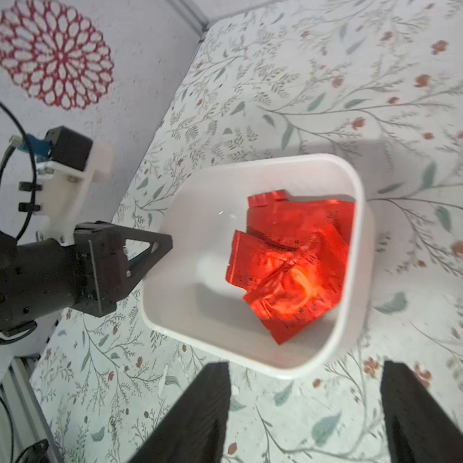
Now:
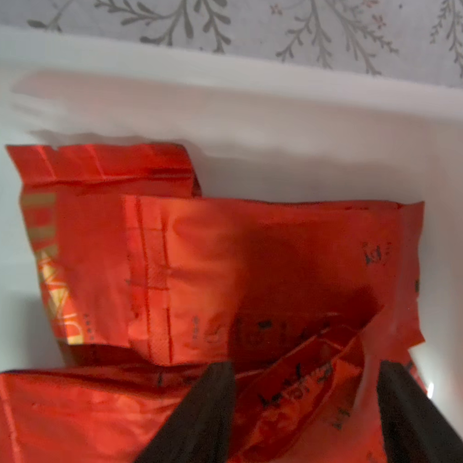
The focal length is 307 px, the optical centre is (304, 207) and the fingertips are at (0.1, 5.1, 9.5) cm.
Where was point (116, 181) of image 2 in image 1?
[265, 200]
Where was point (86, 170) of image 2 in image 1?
[262, 201]
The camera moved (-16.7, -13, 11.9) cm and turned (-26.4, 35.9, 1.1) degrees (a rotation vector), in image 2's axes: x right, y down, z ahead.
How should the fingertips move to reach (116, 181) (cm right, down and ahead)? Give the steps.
In image 1: (265, 200)
Lens distortion: small
Corrected for the turn = (265, 200) rotated by (26.4, -35.9, -1.1) degrees = (-22, 7)
Shift in y = 7 − 181 = -174 px
Pixels from centre = 7 − 207 = -200 px
Depth = (focal length × move down − pixels from centre × move ahead) / shift = (307 × (-13) − (-200) × 11.9) / (-174) = (-3991 − (-2380)) / (-174) = -1611 / (-174) = 9.3 cm
Right of the camera = (x − centre x) × depth / focal length = (116 − 304) × 9.3 / 307 = -5.7 cm
Down from the camera = (y − centre y) × depth / focal length = (181 − 207) × 9.3 / 307 = -0.8 cm
Offset = (right, down, depth) − fingertips = (-5.7, -0.8, 9.3) − (0.1, 5.1, 9.5) = (-5.8, -5.9, -0.2) cm
If I closed now, would that point be between the fingertips? no
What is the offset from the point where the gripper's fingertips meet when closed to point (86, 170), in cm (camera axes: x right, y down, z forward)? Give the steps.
In image 1: (262, 201)
Lens distortion: small
Corrected for the turn = (262, 201) rotated by (26.4, -35.9, -1.1) degrees = (-28, 8)
Shift in y = 8 − 170 = -162 px
Pixels from centre = 8 − 207 = -199 px
Depth = (focal length × move down − pixels from centre × move ahead) / shift = (307 × (-13) − (-199) × 11.9) / (-162) = (-3991 − (-2368.1)) / (-162) = -1622.9 / (-162) = 10.0 cm
Right of the camera = (x − centre x) × depth / focal length = (86 − 304) × 10.0 / 307 = -7.1 cm
Down from the camera = (y − centre y) × depth / focal length = (170 − 207) × 10.0 / 307 = -1.2 cm
Offset = (right, down, depth) − fingertips = (-7.1, -1.2, 10.0) − (0.1, 5.1, 9.5) = (-7.2, -6.3, 0.5) cm
If I closed now, would that point be between the fingertips? no
